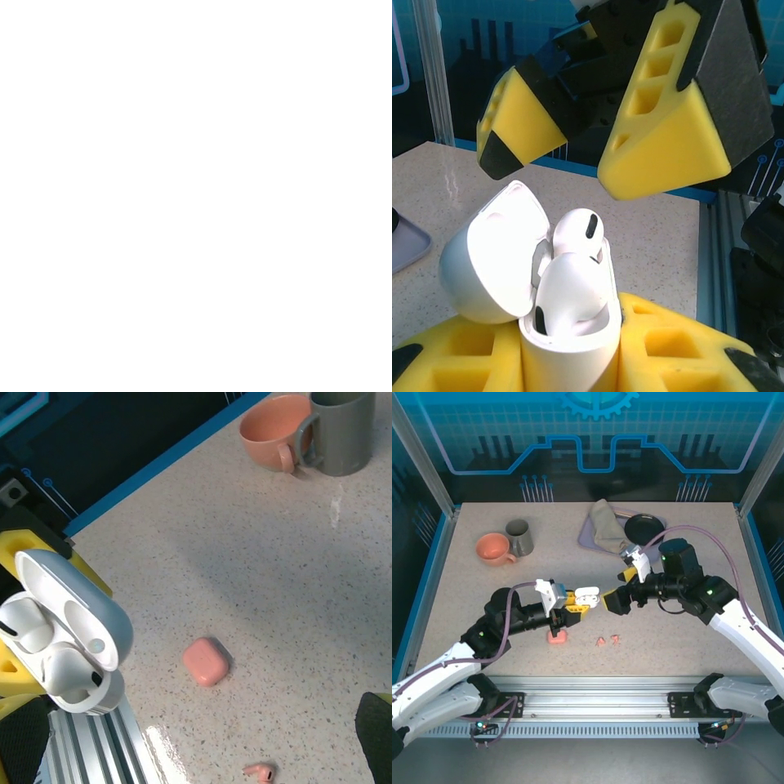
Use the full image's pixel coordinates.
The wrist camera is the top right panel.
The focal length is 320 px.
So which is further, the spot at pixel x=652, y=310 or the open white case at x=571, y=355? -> The spot at pixel x=652, y=310
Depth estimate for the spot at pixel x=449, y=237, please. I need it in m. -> 0.510 m
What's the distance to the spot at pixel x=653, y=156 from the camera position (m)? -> 0.098 m
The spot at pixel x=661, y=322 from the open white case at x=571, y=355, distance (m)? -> 0.026 m
